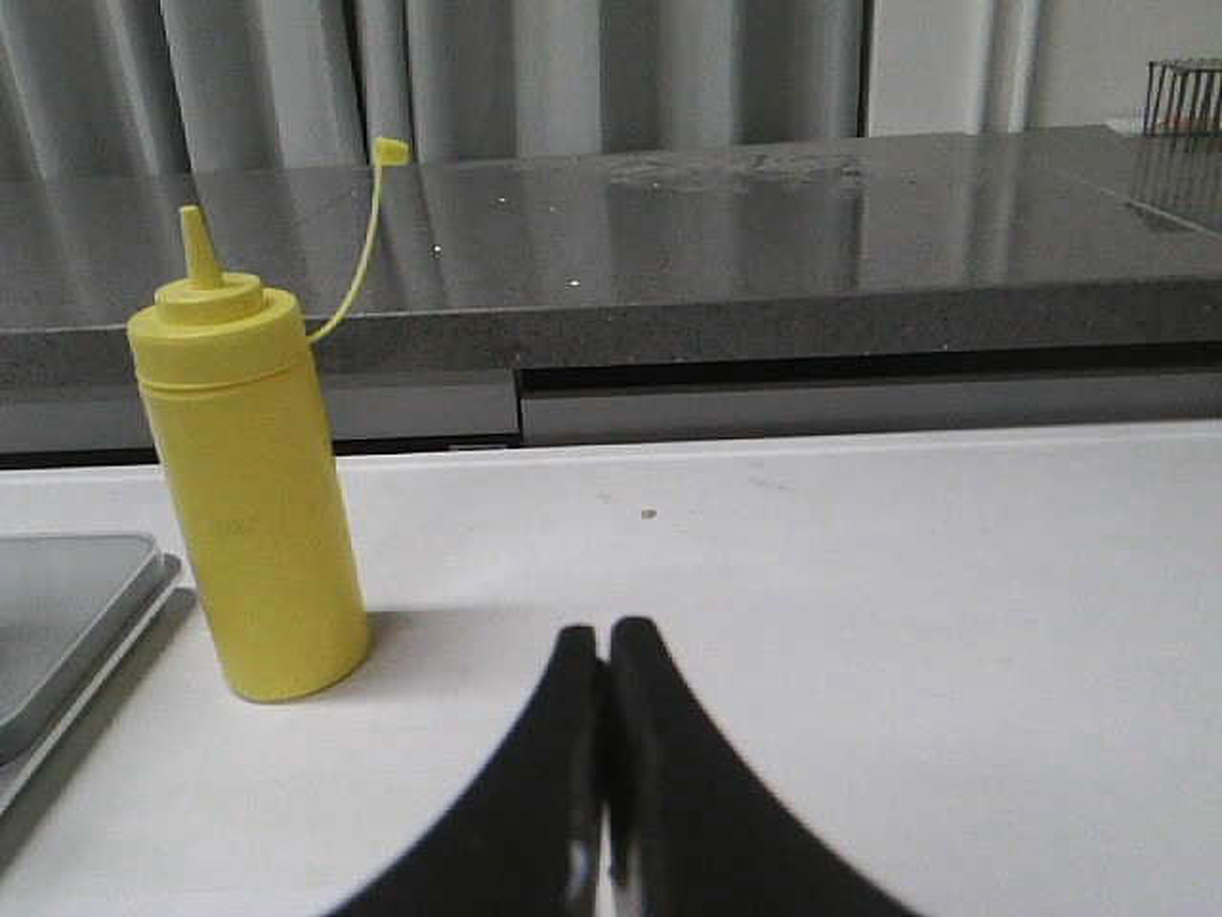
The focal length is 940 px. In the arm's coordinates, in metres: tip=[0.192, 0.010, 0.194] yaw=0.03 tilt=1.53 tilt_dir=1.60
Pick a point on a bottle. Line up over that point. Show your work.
Bottle: at (226, 377)
Where the gripper would land: below the image
Gap right in the image ~ -0.141 m
Gap up in the image ~ 0.220 m
Image right, in the arm's axes = (cos(yaw), sin(yaw)) = (cos(0.03), sin(0.03)) = (1.000, 0.030)
Image up, in the arm's axes = (-sin(yaw), cos(yaw)) = (-0.030, 1.000)
Move = gap right * image right + gap up * image up = -0.141 * (1.000, 0.030) + 0.220 * (-0.030, 1.000) = (-0.148, 0.216) m
Target = tip + move = (0.192, 0.010) + (-0.148, 0.216) = (0.044, 0.226) m
Distance to move = sqrt((-0.148)**2 + 0.216**2) = 0.262 m
Lined up to begin with (within 0.02 m)? 0.262 >= 0.02, so no
